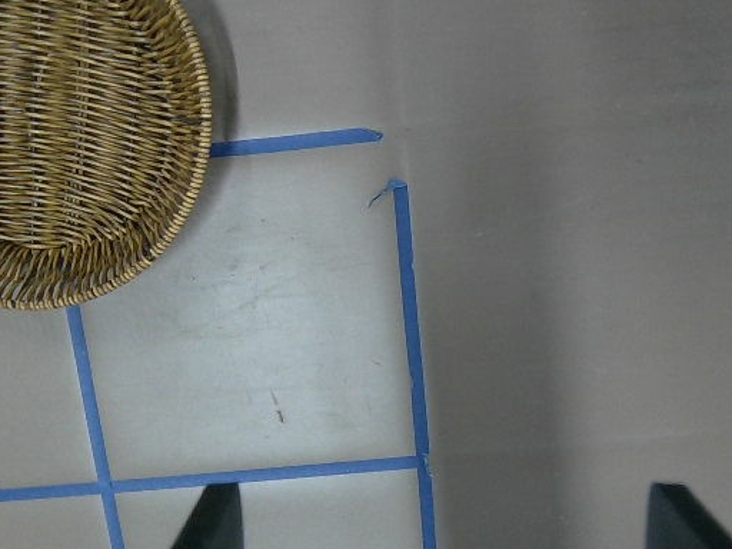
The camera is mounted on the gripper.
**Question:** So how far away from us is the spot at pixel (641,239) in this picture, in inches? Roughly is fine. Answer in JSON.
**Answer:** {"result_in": 18}

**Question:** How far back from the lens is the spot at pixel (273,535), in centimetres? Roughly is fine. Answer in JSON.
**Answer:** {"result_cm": 50}

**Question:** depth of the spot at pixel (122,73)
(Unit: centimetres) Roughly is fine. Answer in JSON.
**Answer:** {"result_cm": 43}

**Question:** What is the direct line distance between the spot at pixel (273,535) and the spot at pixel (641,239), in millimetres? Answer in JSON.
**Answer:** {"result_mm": 342}

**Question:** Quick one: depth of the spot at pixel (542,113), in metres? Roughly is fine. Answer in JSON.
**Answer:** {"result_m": 0.44}

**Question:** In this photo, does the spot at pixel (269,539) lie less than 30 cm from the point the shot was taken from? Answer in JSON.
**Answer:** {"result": false}

